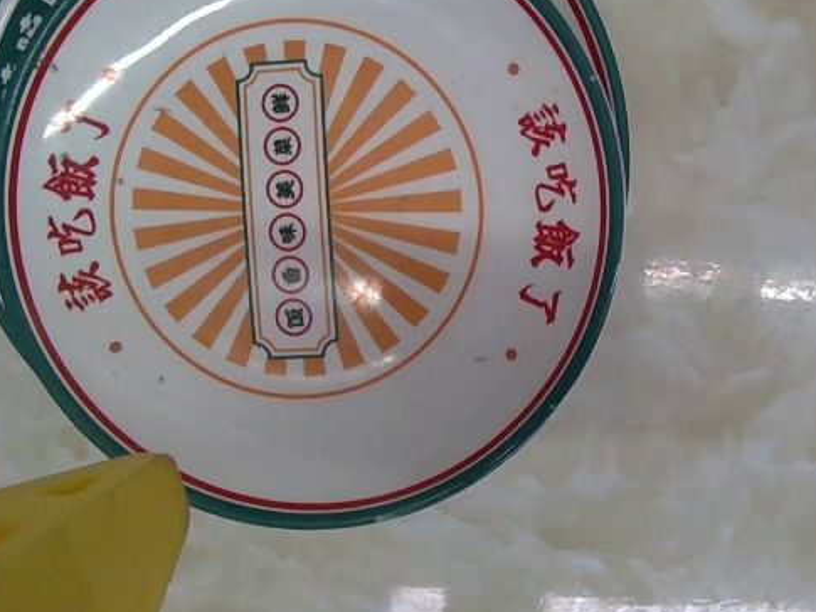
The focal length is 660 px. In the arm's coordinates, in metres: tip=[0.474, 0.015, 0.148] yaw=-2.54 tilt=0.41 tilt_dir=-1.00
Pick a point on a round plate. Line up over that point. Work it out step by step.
Round plate: at (322, 199)
Spot straight below the gripper: (507, 356)
Offset right in the image: about -0.054 m
Offset up in the image: about 0.045 m
Image right, in the arm's axes = (cos(yaw), sin(yaw)) = (cos(-2.54), sin(-2.54)) = (-0.824, -0.566)
Image up, in the arm's axes = (-sin(yaw), cos(yaw)) = (0.566, -0.824)
Move = offset right * image right + offset up * image up = -0.054 * (-0.824, -0.566) + 0.045 * (0.566, -0.824) = (0.070, -0.007) m
New position = tip + move = (0.474, 0.015) + (0.070, -0.007) = (0.544, 0.008) m
Length of the move = sqrt(0.070^2 + (-0.007)^2) = 0.070 m
Lined up to begin with (within 0.02 m)? 0.070 >= 0.02, so no
